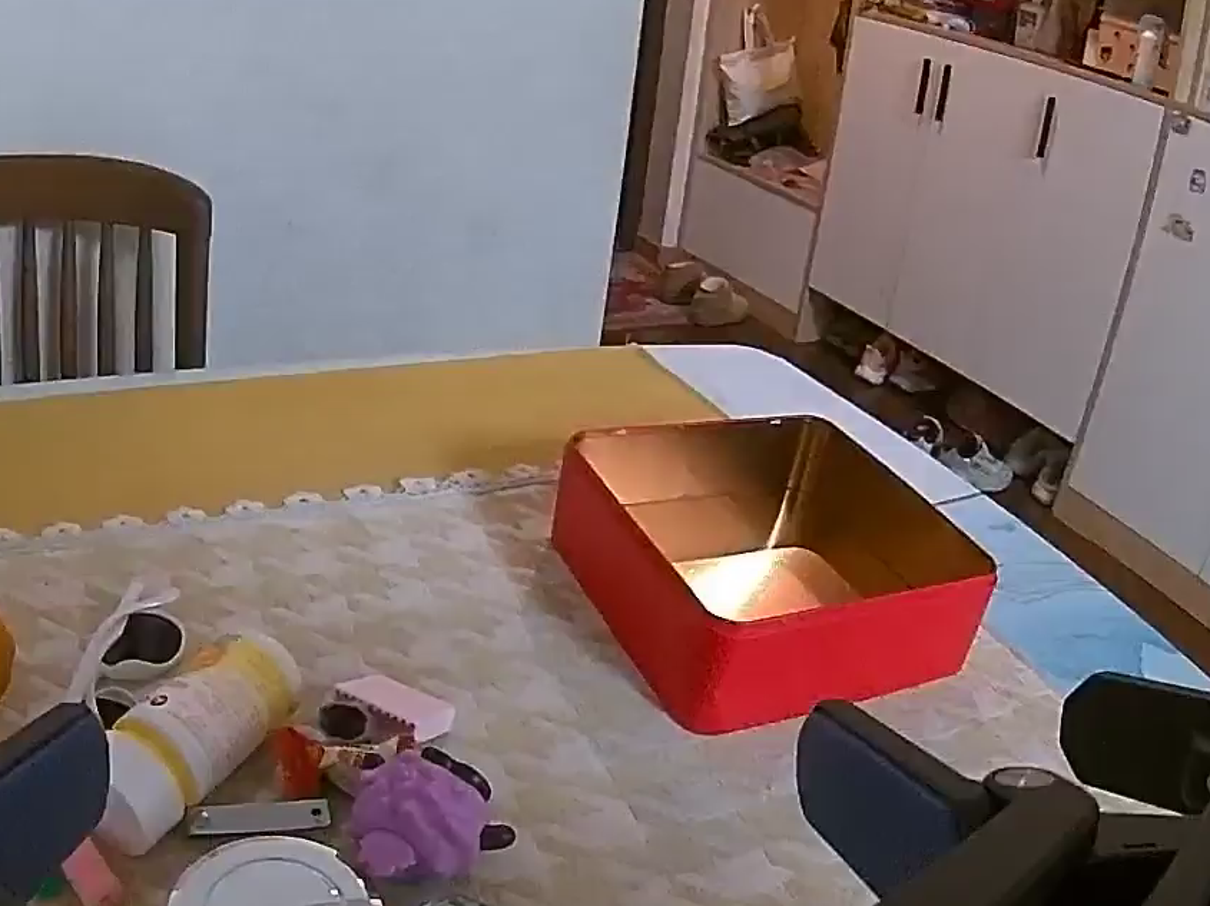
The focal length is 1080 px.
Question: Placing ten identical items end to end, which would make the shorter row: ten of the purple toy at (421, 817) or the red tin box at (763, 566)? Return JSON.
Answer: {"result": "the purple toy"}

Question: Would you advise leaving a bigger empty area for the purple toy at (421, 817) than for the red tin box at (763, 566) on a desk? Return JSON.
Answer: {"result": "no"}

